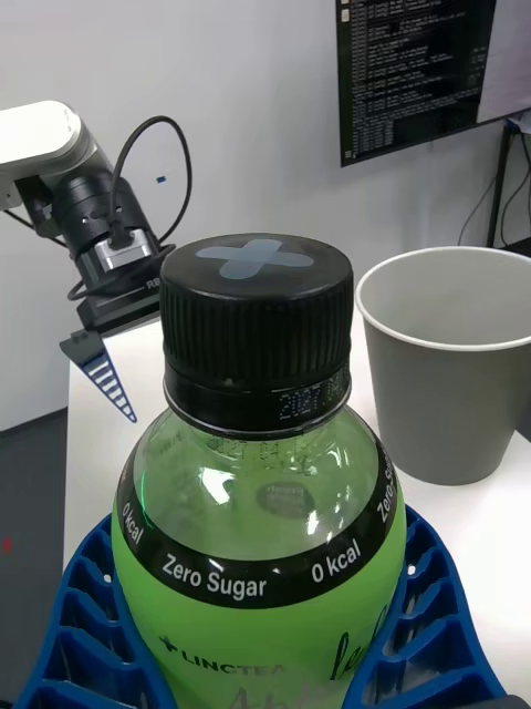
the spot at (448,113) compared to the gray bin at pixel (454,377), nearer	The gray bin at pixel (454,377).
depth gap the spot at (373,253) vs the spot at (472,400)	1692 millimeters.
spatial distance the gray bin at pixel (454,377) to the spot at (448,113)	1557 millimeters.
farthest of the spot at (437,500) and the spot at (126,74)	The spot at (126,74).
direct distance the spot at (373,253)–the spot at (126,74)	1286 millimeters.
